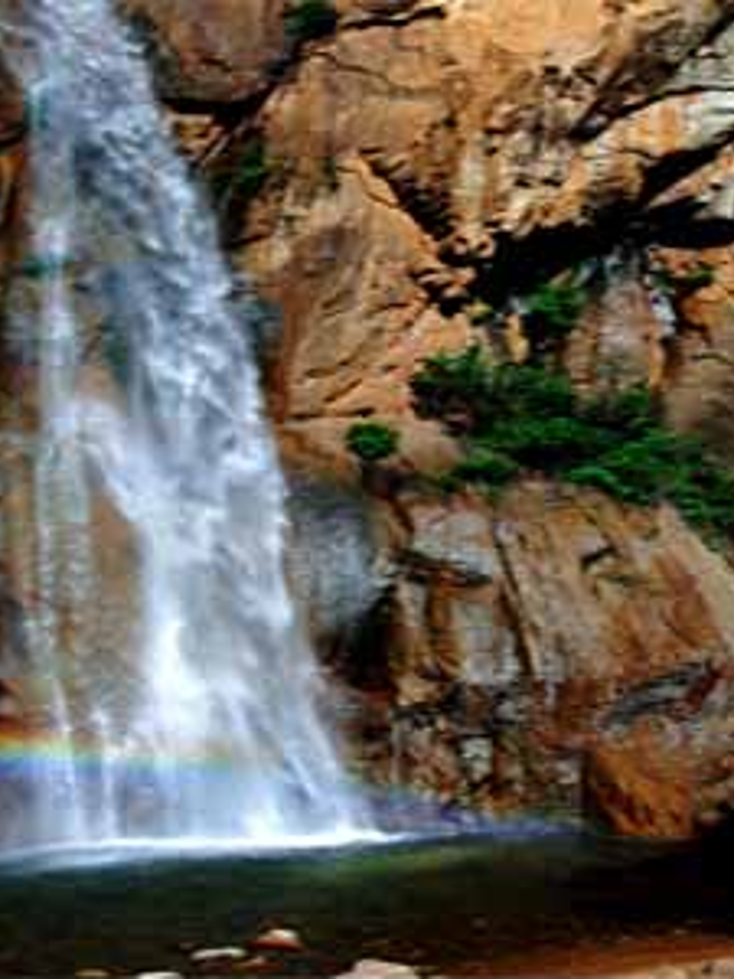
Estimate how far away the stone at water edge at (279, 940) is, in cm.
1052.3
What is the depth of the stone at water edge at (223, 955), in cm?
1025.8
